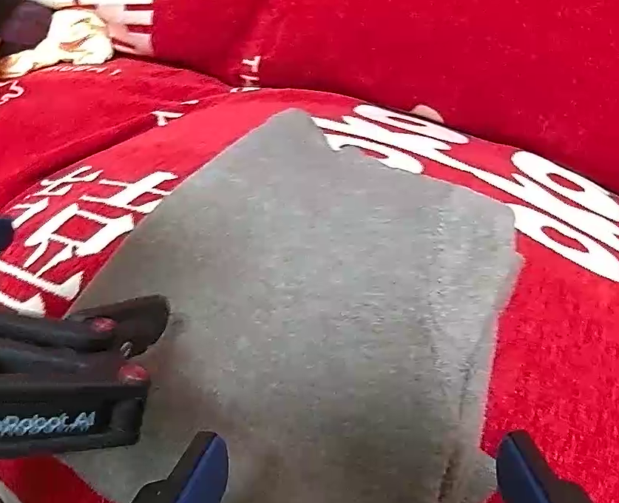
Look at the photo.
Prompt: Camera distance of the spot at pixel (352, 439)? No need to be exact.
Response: ~6 inches

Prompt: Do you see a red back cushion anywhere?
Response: Yes

